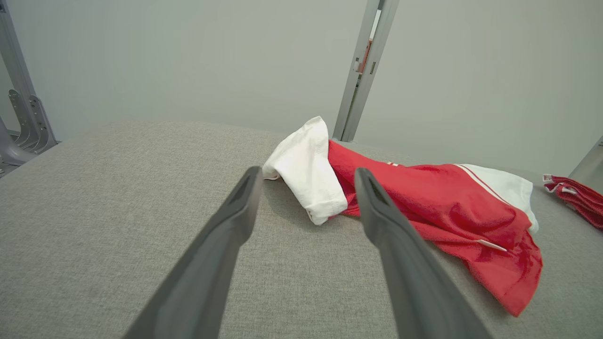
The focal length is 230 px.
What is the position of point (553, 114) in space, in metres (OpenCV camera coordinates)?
(0.879, -0.161, 0.754)

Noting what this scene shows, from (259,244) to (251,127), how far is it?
0.589 m

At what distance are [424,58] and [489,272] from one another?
2.074 ft

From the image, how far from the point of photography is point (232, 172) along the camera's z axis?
0.308 meters

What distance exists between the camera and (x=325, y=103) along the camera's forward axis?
2.394 ft

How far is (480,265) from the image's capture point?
219 millimetres

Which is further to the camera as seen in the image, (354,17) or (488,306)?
(354,17)

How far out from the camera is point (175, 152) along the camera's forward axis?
0.328 m

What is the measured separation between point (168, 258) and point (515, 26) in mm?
960

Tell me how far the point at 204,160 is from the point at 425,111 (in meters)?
0.707

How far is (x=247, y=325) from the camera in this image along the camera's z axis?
16.5 cm

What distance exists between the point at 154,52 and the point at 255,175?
75.1cm

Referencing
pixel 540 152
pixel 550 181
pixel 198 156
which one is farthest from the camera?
pixel 540 152

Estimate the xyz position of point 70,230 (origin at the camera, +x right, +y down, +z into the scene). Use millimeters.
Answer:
(-214, 65, 201)

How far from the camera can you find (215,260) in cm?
6.4

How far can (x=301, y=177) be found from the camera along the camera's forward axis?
231mm

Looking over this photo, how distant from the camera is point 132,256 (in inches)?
7.52

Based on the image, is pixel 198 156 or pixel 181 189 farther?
pixel 198 156

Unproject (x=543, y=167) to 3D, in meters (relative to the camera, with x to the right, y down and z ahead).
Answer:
(0.970, 0.031, 0.872)

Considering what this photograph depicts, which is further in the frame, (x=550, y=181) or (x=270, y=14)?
(x=270, y=14)

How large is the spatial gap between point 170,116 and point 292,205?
25.79 inches

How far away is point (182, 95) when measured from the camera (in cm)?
70.6

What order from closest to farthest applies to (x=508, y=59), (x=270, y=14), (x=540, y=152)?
(x=270, y=14)
(x=508, y=59)
(x=540, y=152)
